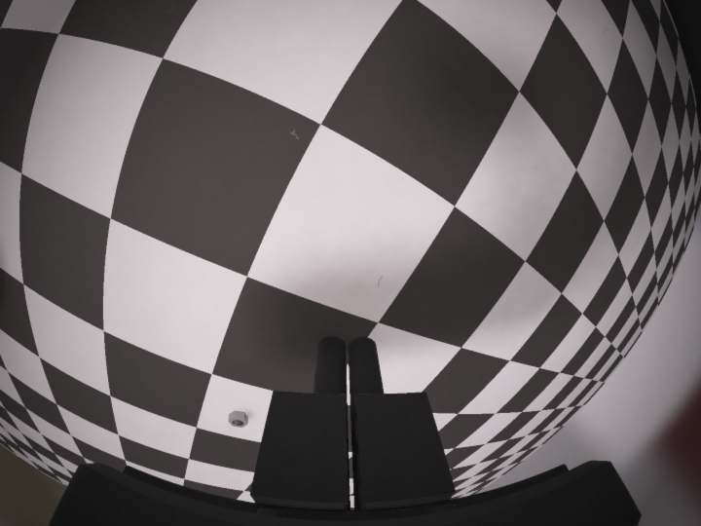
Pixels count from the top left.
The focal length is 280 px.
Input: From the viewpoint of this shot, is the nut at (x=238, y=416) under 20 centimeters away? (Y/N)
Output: Y
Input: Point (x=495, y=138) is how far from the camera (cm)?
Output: 9.1 centimeters.
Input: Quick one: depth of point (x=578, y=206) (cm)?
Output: I'd estimate 11.6 centimeters.
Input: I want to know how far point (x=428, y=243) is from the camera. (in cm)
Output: About 10.5 centimeters.
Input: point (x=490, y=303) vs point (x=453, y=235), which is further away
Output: Point (x=490, y=303) is farther.
